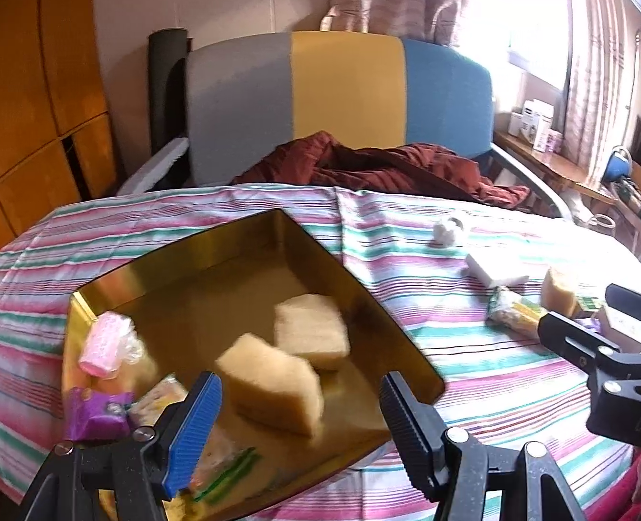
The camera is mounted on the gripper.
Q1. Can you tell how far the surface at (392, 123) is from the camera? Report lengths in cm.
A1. It's about 91.8 centimeters away.

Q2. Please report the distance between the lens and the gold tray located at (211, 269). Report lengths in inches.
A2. Depth: 13.5 inches.

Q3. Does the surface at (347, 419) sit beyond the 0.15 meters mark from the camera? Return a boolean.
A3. true

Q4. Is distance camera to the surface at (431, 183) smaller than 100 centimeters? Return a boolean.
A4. true

